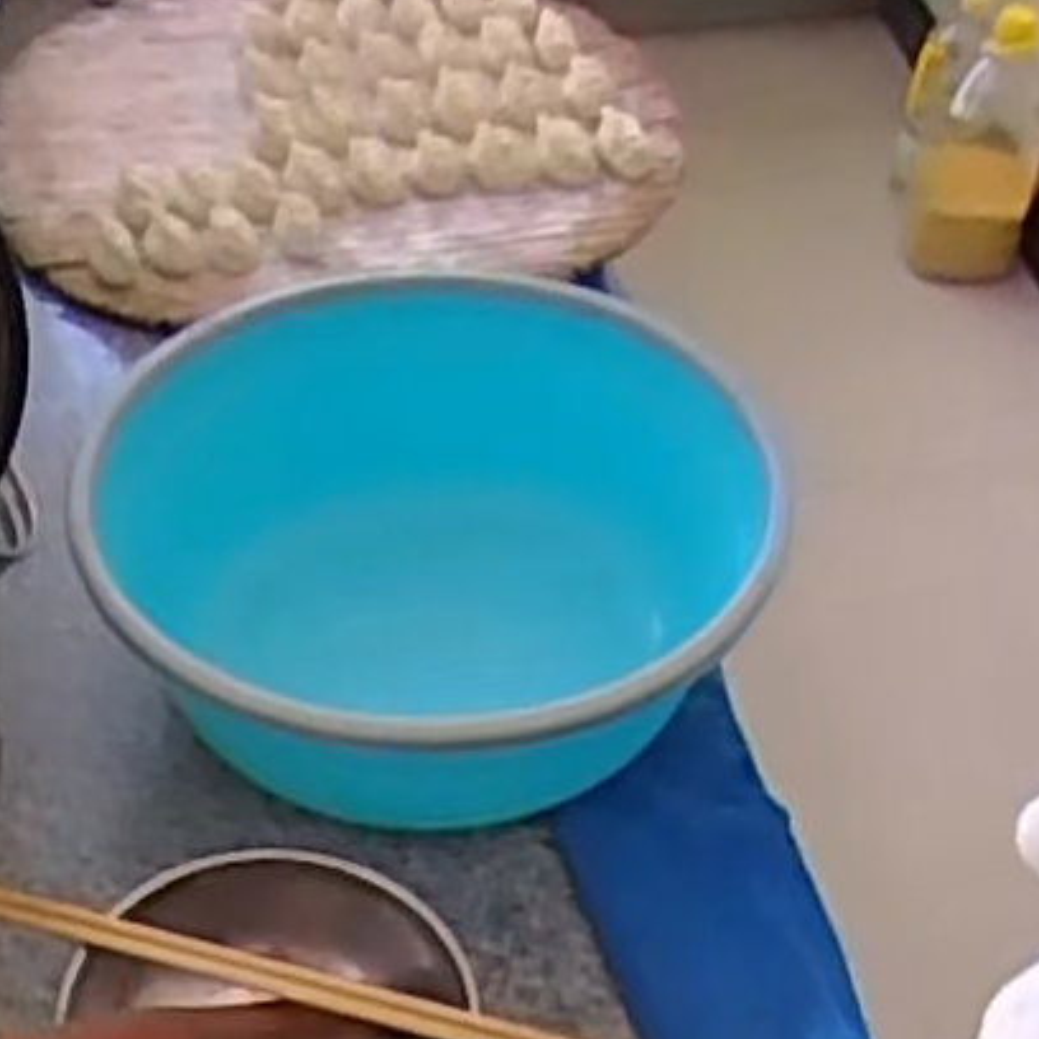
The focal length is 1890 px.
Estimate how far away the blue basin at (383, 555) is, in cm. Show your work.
Edges: (68, 532), (786, 532)
True span ≈ 31.4 cm
Apparent span = 786 - 68 = 718 px
Distance = focal length * true span / apparent span = 1890 * 31.4 / 718 = 82.7 cm
